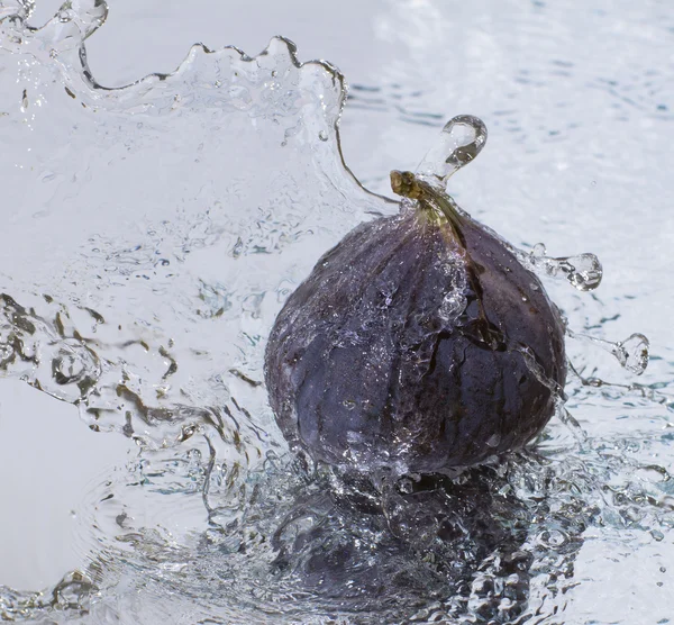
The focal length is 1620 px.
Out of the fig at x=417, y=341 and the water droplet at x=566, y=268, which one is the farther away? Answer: My answer is the water droplet.
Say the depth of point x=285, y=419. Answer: Looks like 10.7 inches.
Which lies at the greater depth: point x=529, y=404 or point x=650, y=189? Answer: Point x=650, y=189, it's more distant.
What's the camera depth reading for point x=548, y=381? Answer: Maybe 10.4 inches.
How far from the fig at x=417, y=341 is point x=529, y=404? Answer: My estimate is 0.9 inches.
